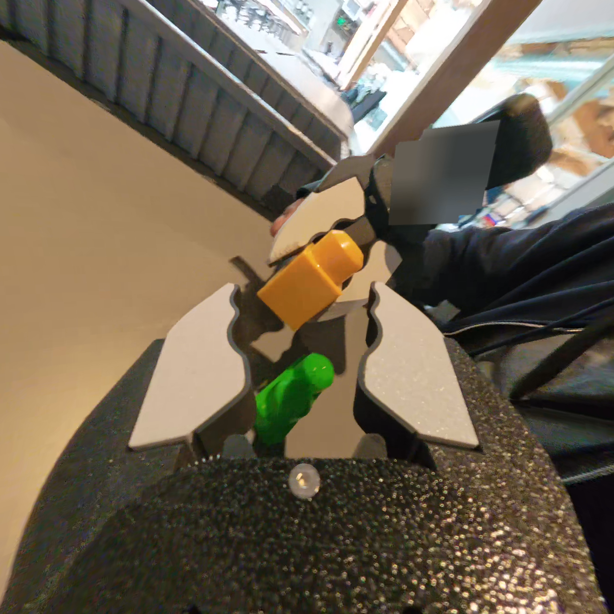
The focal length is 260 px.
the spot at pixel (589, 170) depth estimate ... 306.4 centimetres
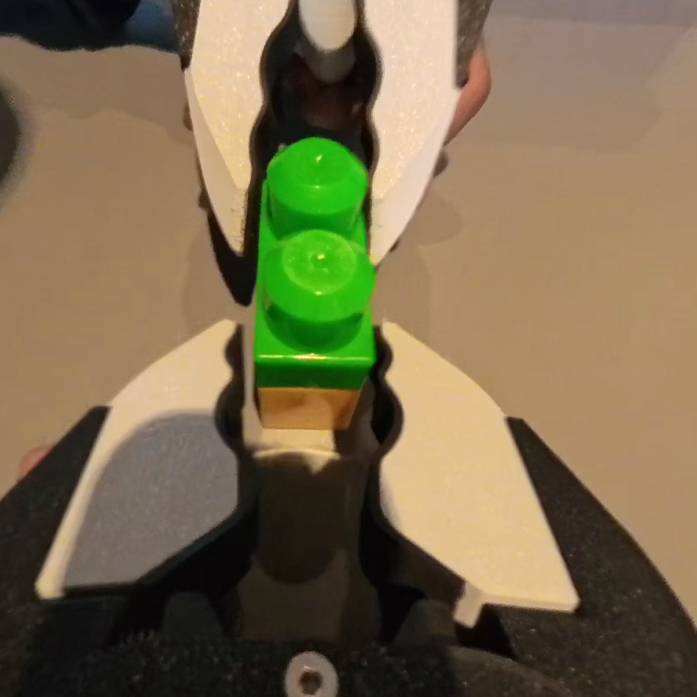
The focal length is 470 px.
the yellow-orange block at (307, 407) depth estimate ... 13.9 centimetres
